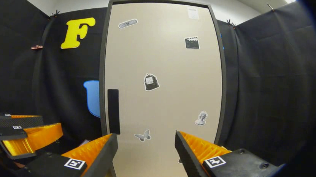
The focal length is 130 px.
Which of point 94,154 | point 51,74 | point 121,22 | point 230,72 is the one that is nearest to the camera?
point 94,154

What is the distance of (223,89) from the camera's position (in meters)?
0.35

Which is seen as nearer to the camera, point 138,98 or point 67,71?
point 138,98

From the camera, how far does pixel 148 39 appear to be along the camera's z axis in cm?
33.4

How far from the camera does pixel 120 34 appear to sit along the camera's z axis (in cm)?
32.8

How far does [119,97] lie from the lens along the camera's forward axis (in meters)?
0.34

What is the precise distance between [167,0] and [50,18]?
1158mm

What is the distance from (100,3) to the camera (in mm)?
787

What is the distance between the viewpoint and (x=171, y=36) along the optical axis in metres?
0.34

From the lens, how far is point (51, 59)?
2.181 feet

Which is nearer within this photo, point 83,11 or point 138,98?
point 138,98

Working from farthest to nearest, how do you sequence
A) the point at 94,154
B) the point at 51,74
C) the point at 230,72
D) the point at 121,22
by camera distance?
the point at 230,72 > the point at 51,74 > the point at 121,22 > the point at 94,154

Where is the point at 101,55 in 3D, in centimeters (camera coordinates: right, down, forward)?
(-17.0, -11.3, 32.8)

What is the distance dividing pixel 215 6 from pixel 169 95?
70.03 inches

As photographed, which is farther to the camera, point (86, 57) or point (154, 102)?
point (86, 57)

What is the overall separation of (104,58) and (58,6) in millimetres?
1262

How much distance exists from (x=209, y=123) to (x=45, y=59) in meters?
1.17

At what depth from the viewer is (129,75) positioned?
0.34 metres

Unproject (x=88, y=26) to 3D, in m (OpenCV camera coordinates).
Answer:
(-0.535, -0.550, 0.717)

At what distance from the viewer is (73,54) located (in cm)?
71.2

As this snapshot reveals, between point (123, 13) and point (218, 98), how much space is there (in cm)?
44.5

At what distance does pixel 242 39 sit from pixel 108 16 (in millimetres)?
1339

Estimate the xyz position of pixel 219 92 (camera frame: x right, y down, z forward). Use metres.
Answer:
(0.192, 0.017, 0.348)
